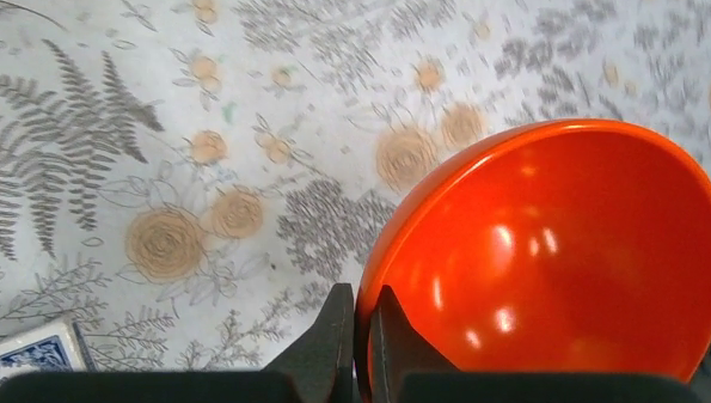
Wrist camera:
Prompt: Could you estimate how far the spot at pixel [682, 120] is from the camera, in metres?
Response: Approx. 0.363 m

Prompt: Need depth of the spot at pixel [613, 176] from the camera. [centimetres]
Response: Approx. 14.8 cm

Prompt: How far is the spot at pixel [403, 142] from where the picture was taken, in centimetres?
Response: Approx. 31.4 cm

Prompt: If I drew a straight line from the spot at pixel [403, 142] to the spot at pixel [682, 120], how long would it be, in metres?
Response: Approx. 0.215 m

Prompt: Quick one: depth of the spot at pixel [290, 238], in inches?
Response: Approx. 11.7 in

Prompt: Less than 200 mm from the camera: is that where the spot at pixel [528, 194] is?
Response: Yes

